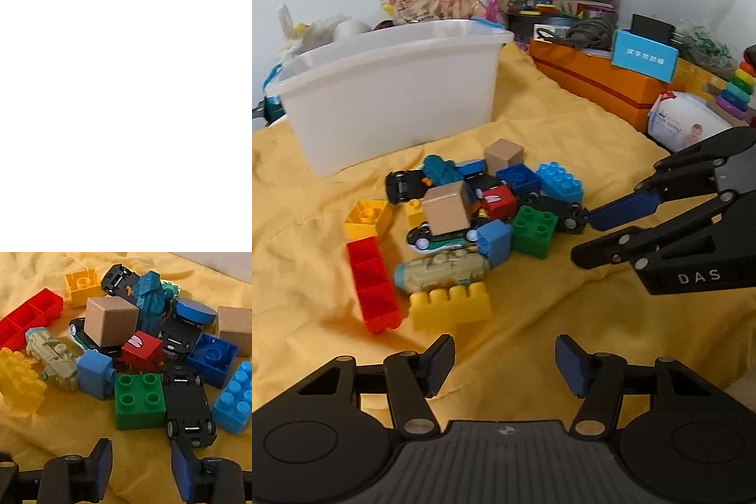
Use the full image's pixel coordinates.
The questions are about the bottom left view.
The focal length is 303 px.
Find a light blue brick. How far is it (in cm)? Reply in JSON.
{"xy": [241, 396], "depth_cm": 18.9}
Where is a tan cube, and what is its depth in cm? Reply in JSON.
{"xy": [111, 321], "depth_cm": 20.4}
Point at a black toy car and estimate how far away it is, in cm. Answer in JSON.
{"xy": [188, 411], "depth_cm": 18.3}
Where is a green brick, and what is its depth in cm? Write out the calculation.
Location: (140, 400)
Edge pixels: (138, 374), (141, 429)
Size in pixels = √((141 − 138)² + (429 − 374)²) = 55 px
Actual size ≈ 3.5 cm
Depth = focal length × actual size / size in pixels = 303 × 3.5 / 55 = 19.3 cm
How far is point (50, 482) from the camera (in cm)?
8.2
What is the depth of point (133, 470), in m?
0.171
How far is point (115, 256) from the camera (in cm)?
29.4
